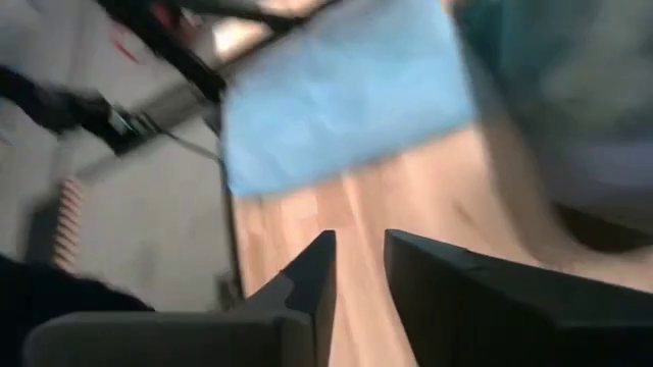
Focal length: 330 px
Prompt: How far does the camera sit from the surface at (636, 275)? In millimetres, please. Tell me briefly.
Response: That's 311 millimeters.

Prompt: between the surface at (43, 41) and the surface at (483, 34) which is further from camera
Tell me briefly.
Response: The surface at (43, 41) is the more distant one.

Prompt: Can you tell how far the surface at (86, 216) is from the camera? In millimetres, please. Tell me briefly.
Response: It's about 2000 millimeters away.

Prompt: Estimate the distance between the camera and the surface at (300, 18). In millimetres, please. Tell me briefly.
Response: It's 551 millimeters away.

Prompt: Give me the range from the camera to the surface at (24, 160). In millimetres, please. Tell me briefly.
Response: The camera is 2565 millimeters from the surface at (24, 160).

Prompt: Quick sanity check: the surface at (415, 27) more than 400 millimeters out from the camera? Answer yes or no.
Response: Yes.

